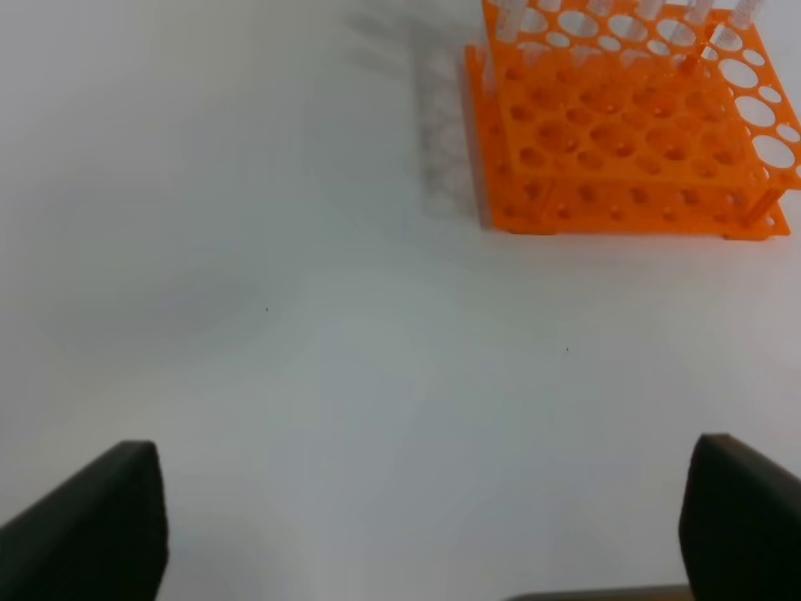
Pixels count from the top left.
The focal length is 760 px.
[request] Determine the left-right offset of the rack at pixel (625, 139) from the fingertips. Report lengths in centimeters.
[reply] 13.6 cm to the right
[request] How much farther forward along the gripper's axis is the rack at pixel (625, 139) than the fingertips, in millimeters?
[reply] 379 mm
